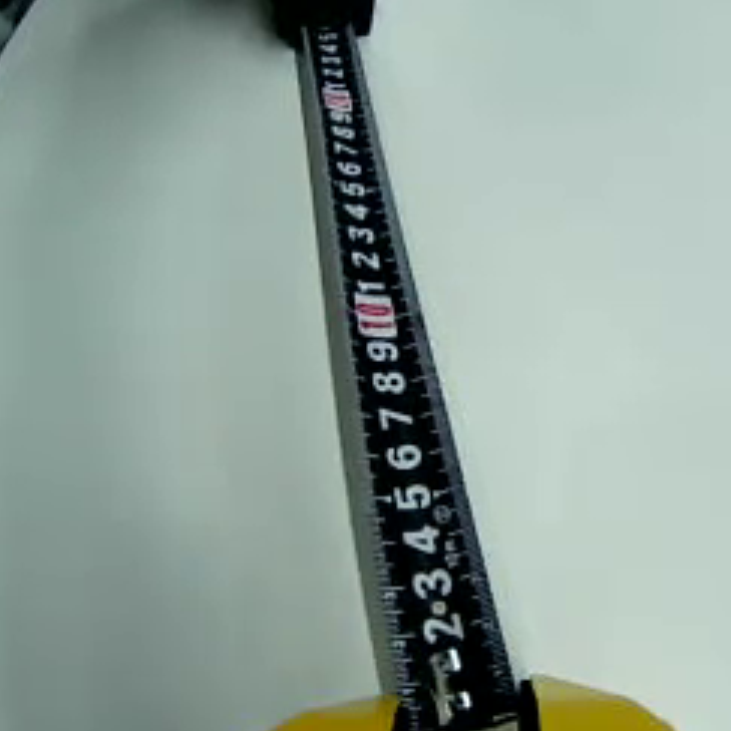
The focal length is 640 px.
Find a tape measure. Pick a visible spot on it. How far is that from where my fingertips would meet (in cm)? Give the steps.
Where the fingertips would meet: at (464, 685), depth ~ 12.5 cm
Tape measure: at (425, 573), depth ~ 13.3 cm
Forward = object depth - fingertip depth = 13.3 - 12.5 = 0.8 cm
Right of the fingertips ~ -0.8 cm
Down from the fingertips ~ -2.3 cm
Straight-line distance = sqrt(forward**2 + right**2 + down**2) = sqrt(0.8**2 + (-0.8)**2 + (-2.3)**2) = 2.6 cm
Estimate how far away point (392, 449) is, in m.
0.146
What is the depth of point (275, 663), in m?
0.131
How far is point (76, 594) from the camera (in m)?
0.136
